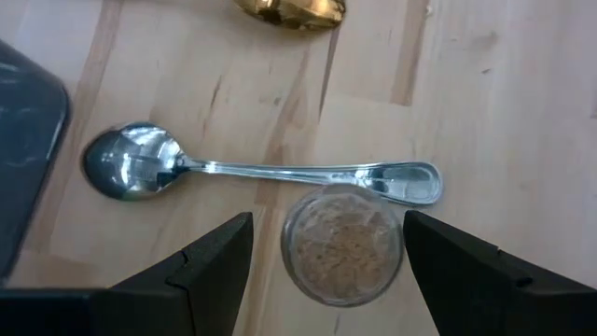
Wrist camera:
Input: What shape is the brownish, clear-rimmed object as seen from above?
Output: It looks round.
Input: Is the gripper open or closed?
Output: The gripper is open, with its two fingers apart.
Input: What's the distance from my viewpoint to the spoon seen at (x=260, y=173)? In cm, please. Tell me briefly.
Output: The depth of the spoon seen at (x=260, y=173) is 14.5 cm.
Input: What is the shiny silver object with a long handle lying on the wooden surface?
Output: It is a metal spoon.
